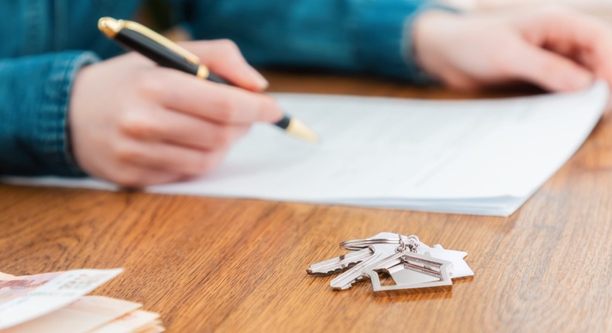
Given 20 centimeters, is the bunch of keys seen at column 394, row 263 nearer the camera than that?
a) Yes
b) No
b
